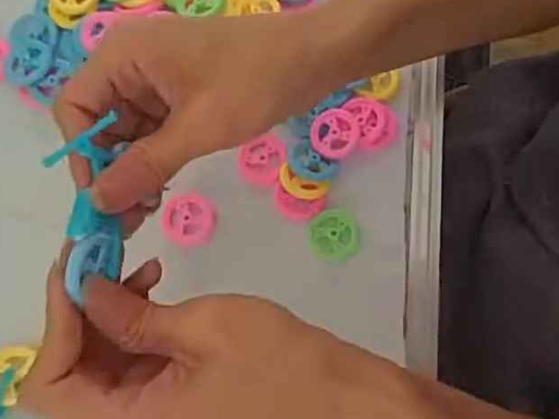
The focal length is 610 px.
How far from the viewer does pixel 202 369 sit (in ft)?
0.72

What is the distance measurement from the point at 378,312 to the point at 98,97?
19.0 centimetres

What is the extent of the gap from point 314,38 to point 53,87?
193mm

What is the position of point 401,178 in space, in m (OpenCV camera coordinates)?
(0.073, -0.018, 0.354)

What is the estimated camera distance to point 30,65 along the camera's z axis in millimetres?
367

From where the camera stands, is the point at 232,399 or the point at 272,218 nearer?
the point at 232,399

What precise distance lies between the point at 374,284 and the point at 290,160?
8.6 centimetres

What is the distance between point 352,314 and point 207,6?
202 mm

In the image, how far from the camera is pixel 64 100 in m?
0.25

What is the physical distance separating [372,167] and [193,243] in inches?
4.42

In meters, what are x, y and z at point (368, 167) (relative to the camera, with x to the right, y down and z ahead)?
(0.053, -0.025, 0.353)

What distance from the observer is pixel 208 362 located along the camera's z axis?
22.1 cm

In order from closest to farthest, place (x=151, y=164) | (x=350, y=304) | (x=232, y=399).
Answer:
(x=232, y=399) → (x=151, y=164) → (x=350, y=304)

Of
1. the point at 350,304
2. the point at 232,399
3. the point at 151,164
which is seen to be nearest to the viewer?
the point at 232,399

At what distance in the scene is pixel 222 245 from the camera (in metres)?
0.35

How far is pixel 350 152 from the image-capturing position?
0.35m

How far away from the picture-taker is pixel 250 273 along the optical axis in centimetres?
35.1

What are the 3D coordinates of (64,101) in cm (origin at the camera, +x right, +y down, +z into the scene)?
(-8.5, -4.3, 24.7)

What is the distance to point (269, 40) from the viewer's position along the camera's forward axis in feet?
0.80

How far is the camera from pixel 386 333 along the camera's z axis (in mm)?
337

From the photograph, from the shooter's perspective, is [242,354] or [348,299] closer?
[242,354]

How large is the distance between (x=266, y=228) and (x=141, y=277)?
11.8 cm

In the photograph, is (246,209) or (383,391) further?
(246,209)
